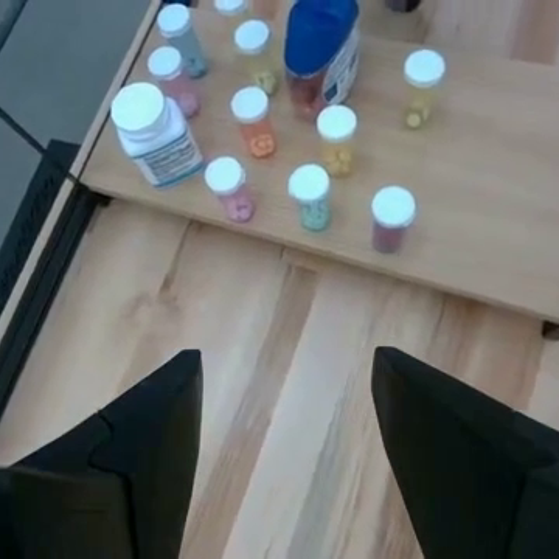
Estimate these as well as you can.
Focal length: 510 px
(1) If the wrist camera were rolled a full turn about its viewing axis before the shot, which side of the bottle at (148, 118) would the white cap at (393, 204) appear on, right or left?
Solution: right
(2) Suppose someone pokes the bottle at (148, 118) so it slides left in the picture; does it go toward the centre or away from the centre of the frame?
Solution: away from the centre
